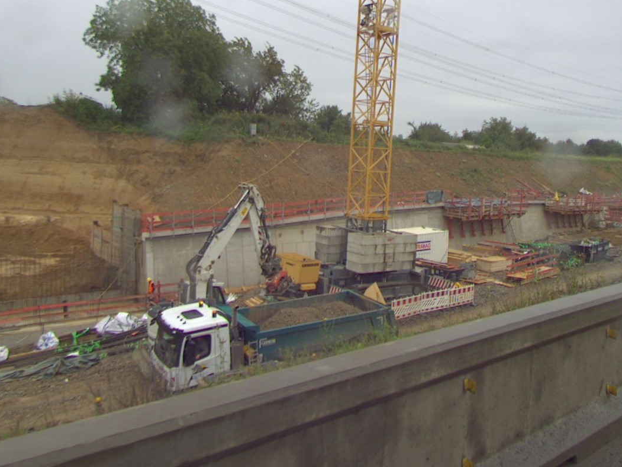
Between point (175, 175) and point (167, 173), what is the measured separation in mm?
785

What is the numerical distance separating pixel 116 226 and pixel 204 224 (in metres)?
6.77

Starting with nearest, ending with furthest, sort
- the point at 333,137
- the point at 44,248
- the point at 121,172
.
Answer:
the point at 44,248, the point at 121,172, the point at 333,137

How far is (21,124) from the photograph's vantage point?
55172 millimetres

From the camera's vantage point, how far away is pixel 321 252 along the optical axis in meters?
33.5

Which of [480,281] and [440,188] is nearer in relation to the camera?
[480,281]

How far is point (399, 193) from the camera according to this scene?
183 feet

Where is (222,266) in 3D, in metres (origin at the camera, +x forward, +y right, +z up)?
(39.27, -5.90, -2.07)

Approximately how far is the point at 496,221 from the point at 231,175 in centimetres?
2927

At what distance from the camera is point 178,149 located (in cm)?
5503

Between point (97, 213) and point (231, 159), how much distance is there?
475 inches

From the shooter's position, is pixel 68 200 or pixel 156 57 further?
pixel 156 57

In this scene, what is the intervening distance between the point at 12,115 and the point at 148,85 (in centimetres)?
1368

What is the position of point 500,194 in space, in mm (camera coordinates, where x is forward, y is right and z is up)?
(67253, 21586, 4339)

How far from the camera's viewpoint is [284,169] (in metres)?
51.7

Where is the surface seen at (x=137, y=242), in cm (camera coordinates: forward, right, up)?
(3643, -1077, -54)

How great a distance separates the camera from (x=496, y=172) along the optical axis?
73.6 metres

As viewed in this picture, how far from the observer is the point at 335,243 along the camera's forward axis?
33152mm

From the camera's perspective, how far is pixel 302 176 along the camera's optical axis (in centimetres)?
5149

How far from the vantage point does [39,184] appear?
167ft

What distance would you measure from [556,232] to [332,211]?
3499cm

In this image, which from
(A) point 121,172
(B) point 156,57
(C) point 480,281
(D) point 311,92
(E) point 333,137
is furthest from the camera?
(D) point 311,92

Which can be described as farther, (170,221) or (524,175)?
(524,175)
